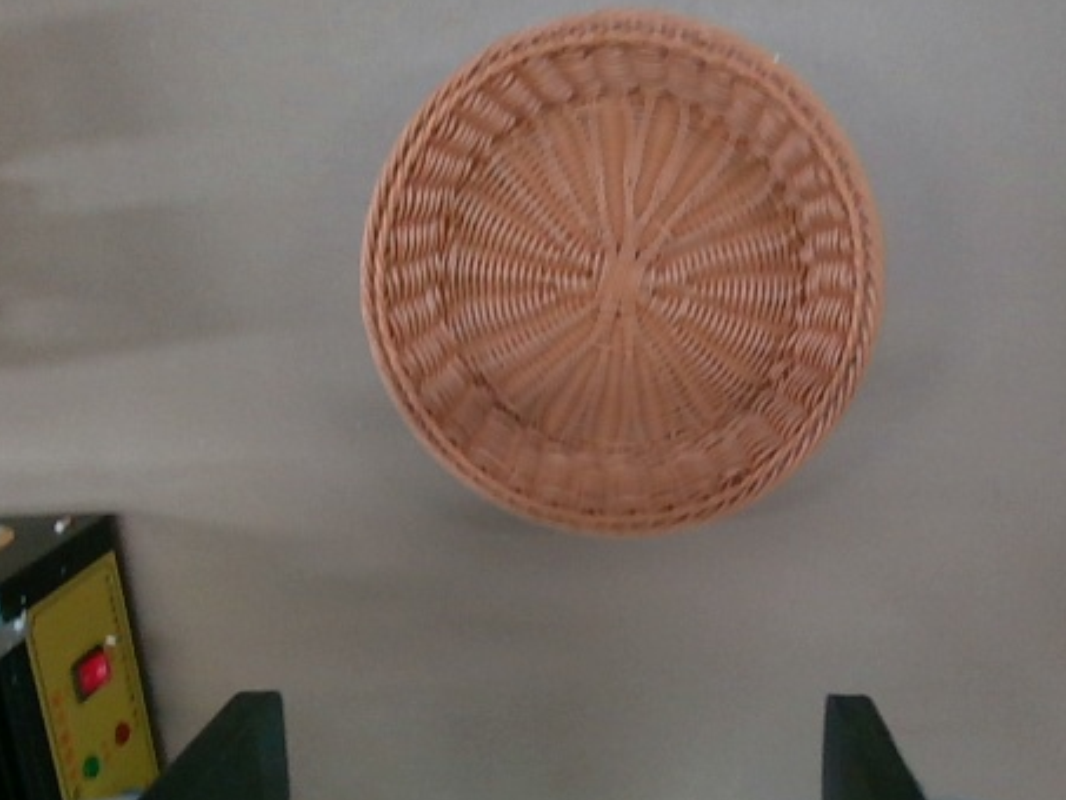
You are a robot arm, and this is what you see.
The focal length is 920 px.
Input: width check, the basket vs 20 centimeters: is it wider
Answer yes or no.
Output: yes
